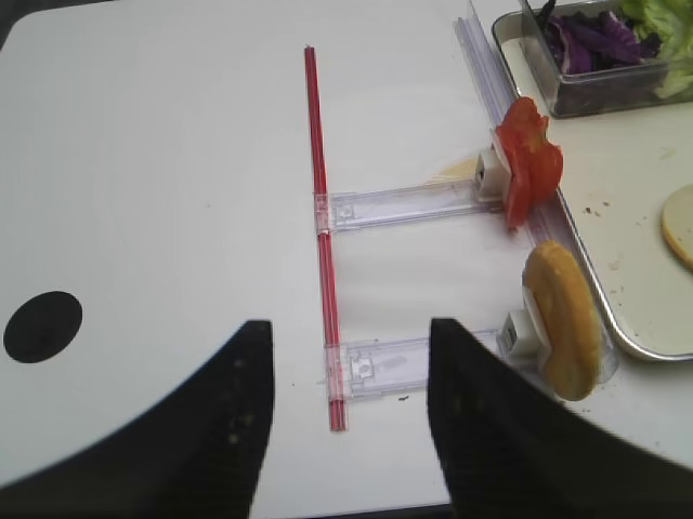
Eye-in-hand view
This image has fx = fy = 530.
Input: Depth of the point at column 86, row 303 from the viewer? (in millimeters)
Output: Roughly 422 mm.
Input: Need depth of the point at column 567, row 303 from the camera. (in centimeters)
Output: Close to 27.9 cm.
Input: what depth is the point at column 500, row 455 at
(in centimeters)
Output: I'd say 7.1 cm.
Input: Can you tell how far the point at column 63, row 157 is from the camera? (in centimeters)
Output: That's 51.9 cm.
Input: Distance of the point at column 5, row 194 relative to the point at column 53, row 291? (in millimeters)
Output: 135 mm or so.
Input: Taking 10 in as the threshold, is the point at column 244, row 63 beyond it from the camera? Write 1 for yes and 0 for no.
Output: 1
